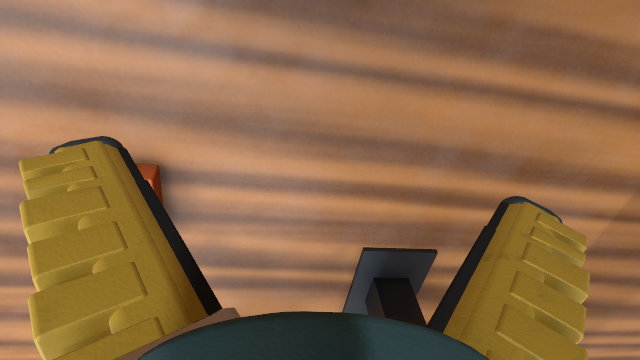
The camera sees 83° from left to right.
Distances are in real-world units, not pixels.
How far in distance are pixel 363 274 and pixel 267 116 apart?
204 mm

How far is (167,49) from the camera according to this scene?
23.1 centimetres

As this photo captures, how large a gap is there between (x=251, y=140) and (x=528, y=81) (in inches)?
8.52

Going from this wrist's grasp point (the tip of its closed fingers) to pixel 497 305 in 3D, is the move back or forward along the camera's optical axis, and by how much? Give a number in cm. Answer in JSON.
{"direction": "back", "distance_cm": 4.4}

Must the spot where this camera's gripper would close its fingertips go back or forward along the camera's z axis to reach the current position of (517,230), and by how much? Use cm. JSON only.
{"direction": "back", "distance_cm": 2.1}

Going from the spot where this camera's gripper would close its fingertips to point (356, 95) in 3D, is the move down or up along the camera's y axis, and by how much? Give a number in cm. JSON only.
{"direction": "up", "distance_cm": 7.1}

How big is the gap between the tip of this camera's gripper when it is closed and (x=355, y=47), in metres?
0.16

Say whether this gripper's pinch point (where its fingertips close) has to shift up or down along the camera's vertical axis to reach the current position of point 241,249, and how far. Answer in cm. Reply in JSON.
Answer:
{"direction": "down", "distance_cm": 5.8}

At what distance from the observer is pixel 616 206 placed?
1.220ft

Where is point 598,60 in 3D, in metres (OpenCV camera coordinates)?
(0.210, -0.090, 0.272)

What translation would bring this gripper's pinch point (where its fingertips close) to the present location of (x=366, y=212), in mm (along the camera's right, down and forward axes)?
(45, 22, 217)

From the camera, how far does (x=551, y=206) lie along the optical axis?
1.182 ft

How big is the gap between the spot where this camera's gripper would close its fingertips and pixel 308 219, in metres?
0.22

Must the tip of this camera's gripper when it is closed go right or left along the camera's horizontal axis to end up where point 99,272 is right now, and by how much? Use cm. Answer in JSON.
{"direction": "left", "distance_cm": 3.8}

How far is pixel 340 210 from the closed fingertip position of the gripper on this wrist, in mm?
214

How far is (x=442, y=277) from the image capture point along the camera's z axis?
40.8 cm

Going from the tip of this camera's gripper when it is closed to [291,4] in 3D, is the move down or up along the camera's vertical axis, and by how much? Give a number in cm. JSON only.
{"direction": "up", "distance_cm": 11.8}

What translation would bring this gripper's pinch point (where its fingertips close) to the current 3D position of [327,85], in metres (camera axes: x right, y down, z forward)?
(0.007, -0.076, 0.140)

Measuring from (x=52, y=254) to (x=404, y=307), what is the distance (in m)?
0.34

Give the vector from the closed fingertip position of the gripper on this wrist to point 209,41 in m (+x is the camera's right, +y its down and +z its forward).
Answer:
(-0.070, -0.097, 0.113)
